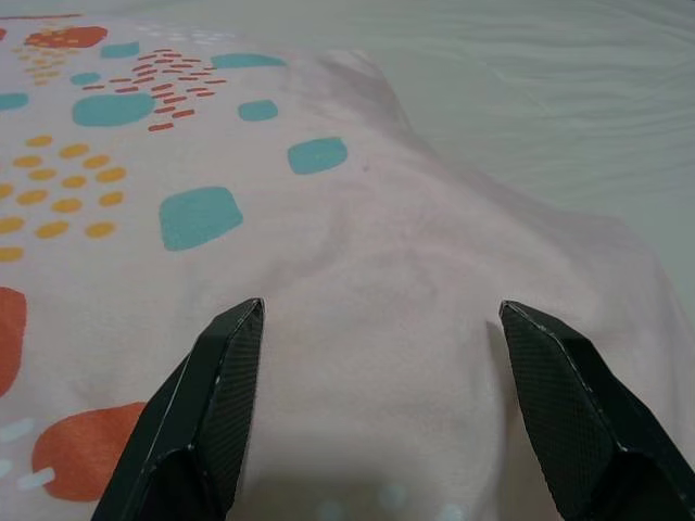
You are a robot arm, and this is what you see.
true distance the surface at [510, 421] to the surface at [627, 353]	5cm
sensor-to-surface at [627, 353] distance	13cm
real distance the surface at [273, 140] to the surface at [22, 25]	16cm
